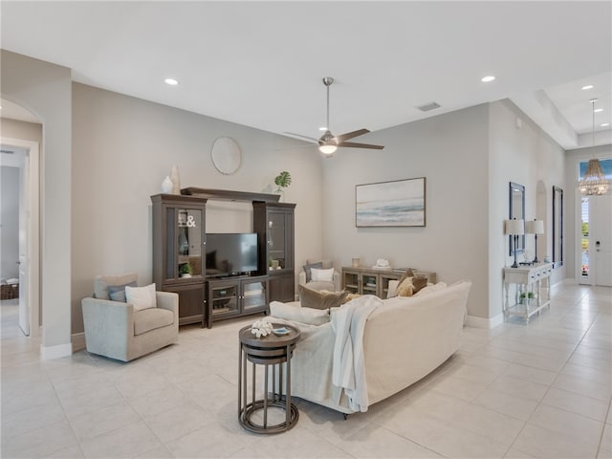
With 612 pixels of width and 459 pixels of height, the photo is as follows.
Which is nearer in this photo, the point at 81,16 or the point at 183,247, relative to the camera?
the point at 81,16

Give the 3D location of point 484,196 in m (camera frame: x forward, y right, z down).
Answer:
(5.04, 2.59, -0.48)

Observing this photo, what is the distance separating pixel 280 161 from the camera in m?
6.67

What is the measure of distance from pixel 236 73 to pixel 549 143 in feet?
23.5

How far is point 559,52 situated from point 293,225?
4.30 metres

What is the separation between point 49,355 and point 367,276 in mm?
4657

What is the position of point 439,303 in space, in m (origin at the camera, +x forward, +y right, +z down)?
(3.30, 1.27, 0.71)

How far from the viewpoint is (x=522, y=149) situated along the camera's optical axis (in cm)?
617

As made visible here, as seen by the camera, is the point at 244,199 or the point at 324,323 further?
the point at 244,199

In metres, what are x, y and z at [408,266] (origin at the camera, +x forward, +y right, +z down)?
(5.96, 1.77, 0.63)

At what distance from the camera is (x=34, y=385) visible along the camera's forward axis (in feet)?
10.4

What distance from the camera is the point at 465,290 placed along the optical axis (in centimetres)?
375

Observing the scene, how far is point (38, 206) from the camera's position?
4.84 metres

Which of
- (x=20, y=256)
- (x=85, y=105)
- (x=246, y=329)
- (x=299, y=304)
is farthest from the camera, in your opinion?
(x=20, y=256)

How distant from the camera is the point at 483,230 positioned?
5.04 metres

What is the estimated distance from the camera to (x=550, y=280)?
722cm

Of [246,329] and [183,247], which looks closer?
[246,329]

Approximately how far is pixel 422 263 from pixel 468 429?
11.5ft

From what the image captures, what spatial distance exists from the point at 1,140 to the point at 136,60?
8.02 ft

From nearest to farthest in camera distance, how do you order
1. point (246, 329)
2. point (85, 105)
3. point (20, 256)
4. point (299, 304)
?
point (246, 329)
point (299, 304)
point (85, 105)
point (20, 256)

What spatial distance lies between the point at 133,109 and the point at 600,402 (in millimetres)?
6017

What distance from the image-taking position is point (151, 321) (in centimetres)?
393

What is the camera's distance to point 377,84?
431cm
